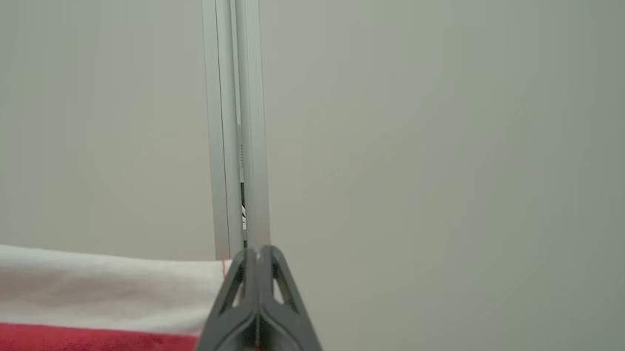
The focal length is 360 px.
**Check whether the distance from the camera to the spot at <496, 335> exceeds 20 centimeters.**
Yep.

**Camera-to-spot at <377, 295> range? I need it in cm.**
Around 45 centimeters.

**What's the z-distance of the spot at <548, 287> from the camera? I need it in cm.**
Around 45 centimeters.

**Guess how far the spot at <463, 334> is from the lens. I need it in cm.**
Around 44 centimeters.

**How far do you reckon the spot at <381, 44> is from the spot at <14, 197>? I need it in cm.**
Around 56 centimeters.

